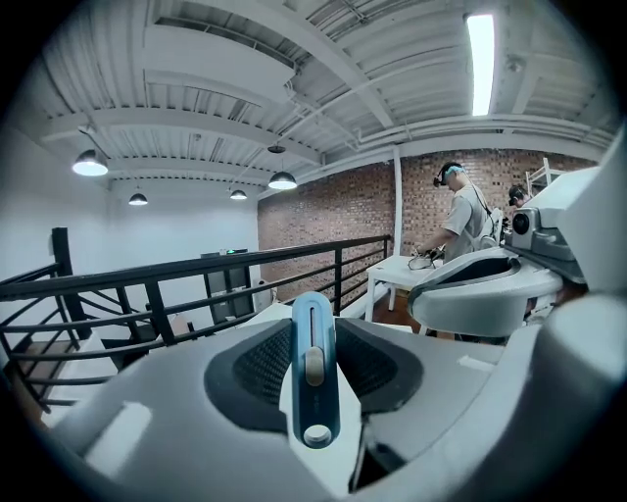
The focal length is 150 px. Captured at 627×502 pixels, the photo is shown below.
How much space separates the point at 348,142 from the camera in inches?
97.52

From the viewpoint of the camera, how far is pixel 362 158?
279.0cm

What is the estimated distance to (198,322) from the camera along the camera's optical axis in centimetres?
491.5

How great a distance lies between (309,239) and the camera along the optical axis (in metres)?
4.293

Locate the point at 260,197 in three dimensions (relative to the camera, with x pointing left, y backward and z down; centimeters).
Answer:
(241.2, -619.2, -235.2)

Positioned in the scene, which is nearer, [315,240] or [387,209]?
[387,209]

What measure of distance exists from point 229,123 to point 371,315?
3.478 metres

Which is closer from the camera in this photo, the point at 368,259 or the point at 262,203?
the point at 368,259

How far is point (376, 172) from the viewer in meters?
2.671

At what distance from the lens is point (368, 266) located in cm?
210.6

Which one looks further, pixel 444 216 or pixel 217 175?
pixel 217 175

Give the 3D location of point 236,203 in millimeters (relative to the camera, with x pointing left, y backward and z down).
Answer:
(3337, -5800, -2014)

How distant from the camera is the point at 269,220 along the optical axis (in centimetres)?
580.1

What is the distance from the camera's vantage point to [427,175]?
201.9 cm

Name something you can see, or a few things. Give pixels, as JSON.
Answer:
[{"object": "blue utility knife", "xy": [313, 377]}]

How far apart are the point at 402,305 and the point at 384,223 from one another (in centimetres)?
155.3

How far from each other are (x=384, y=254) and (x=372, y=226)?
0.645m

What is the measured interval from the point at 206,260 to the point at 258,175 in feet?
15.591
